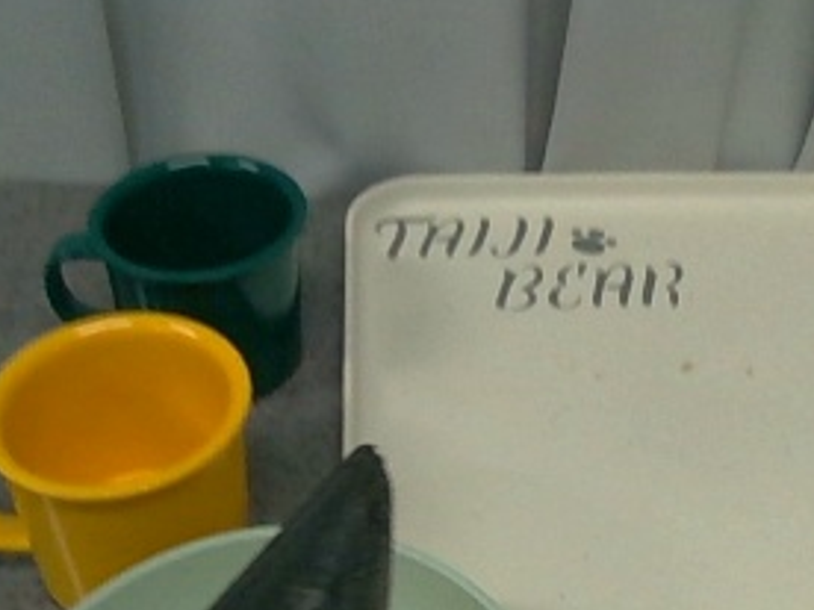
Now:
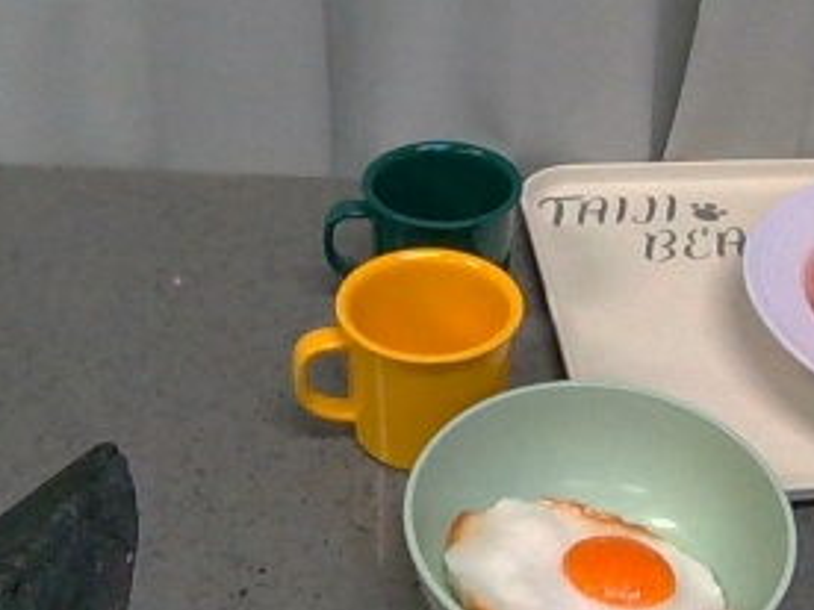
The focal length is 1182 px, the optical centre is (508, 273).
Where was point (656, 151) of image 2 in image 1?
[532, 159]
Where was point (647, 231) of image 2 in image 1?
[507, 267]
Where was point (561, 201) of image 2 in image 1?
[405, 224]
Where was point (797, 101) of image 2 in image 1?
[712, 102]
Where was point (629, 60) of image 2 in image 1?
[489, 46]
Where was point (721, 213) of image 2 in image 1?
[607, 244]
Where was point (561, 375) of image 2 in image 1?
hidden
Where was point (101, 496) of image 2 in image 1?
on the gripper
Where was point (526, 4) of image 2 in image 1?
out of view
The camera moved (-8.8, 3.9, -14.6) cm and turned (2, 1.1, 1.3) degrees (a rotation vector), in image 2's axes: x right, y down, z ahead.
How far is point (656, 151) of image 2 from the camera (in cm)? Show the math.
Same point in image 1: (532, 159)
Lens distortion: small
Corrected for the turn = (532, 159) rotated by (-2, -1.1, -1.3) degrees = (507, 200)
Disparity in x = 507 - 656 = -149 px
Pixels from centre = 507 - 508 = -1 px
Depth = (focal length * move right - pixels from centre * move ahead) / disparity = (1182 * (-8.8) - (-1) * (-14.6)) / (-149) = (-10401.6 - 14.6) / (-149) = -10416.2 / (-149) = 69.9 cm
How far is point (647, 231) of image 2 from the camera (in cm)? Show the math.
Same point in image 1: (507, 267)
Lens distortion: small
Corrected for the turn = (507, 267) rotated by (-2, -1.1, -1.3) degrees = (485, 309)
Disparity in x = 485 - 647 = -162 px
Pixels from centre = 485 - 508 = -23 px
Depth = (focal length * move right - pixels from centre * move ahead) / disparity = (1182 * (-8.8) - (-23) * (-14.6)) / (-162) = (-10401.6 - 335.8) / (-162) = -10737.4 / (-162) = 66.3 cm
